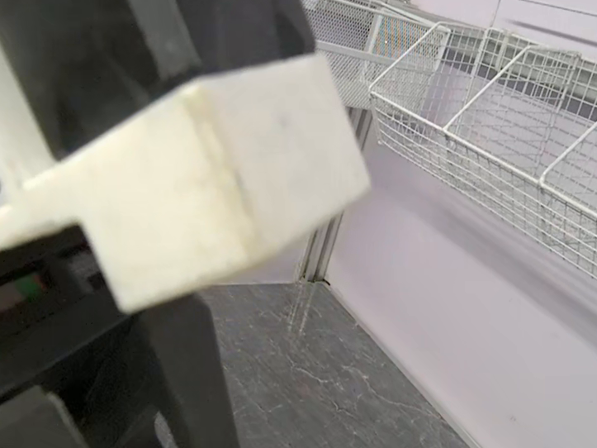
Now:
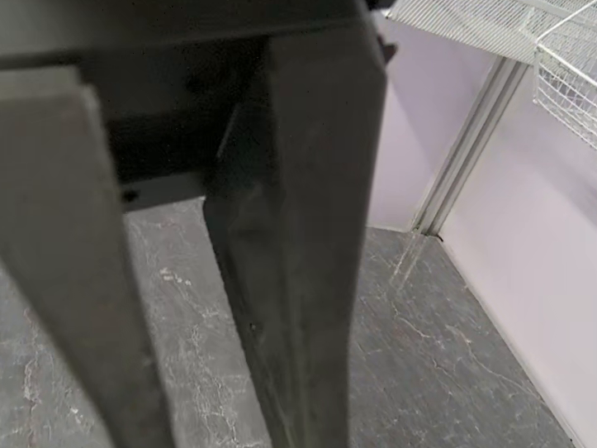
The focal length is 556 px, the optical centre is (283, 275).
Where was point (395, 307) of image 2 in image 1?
[291, 358]
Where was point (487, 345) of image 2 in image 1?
[384, 377]
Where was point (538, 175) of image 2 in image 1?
[400, 208]
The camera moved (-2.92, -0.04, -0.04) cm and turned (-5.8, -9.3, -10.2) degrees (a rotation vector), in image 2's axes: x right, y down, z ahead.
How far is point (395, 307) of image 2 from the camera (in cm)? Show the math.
In image 1: (291, 358)
Lens distortion: small
Without the rotation = (291, 358) rotated by (5.8, 9.3, 10.2) degrees = (371, 310)
Disparity in x = 371 − 395 = -24 px
Pixels from centre = 371 − 283 = 88 px
Depth = (focal length × move right − pixels from centre × move ahead) ÷ disparity = (556 × (-2.92) − 88 × (-0.04)) ÷ (-24) = (-1623.52 − (-3.52)) ÷ (-24) = -1620 ÷ (-24) = 67.5 cm
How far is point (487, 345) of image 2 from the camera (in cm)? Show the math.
In image 1: (384, 377)
Lens distortion: small, but non-square pixels can throw off triangulation
Depth by eye ≈ 69.2 cm
